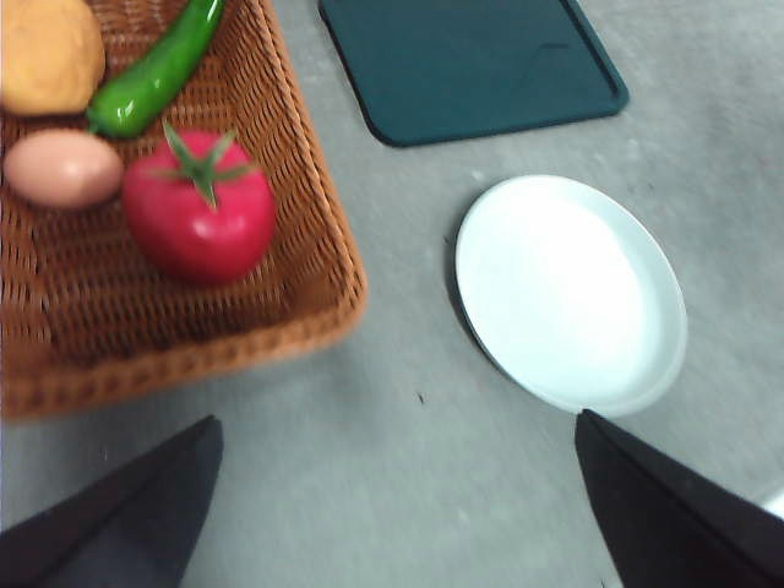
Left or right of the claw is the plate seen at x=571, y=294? Right.
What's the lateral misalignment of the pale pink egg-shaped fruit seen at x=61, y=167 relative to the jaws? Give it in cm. Something like 18.3 cm to the left.
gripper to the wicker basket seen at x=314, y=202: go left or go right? I'd say left.
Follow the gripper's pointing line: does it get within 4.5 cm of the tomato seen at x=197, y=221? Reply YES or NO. NO
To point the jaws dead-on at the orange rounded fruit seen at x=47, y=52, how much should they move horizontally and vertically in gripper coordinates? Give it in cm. Go 19.6 cm to the left and 8.9 cm up.
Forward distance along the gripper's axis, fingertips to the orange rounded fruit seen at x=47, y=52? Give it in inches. About 9.0 in along the axis.
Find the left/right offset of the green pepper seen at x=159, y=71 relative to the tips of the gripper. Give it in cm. Approximately 15.2 cm to the left.
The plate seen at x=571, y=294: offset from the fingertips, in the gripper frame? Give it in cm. The fingertips will meet the plate seen at x=571, y=294 after a gripper-frame move of 12.9 cm to the right, 7.8 cm down and 29.4 cm forward.
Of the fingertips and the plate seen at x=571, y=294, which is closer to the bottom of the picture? The fingertips are nearer the bottom of the picture than the plate seen at x=571, y=294.
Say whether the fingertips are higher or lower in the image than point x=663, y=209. In the image, the fingertips appear lower than point x=663, y=209.
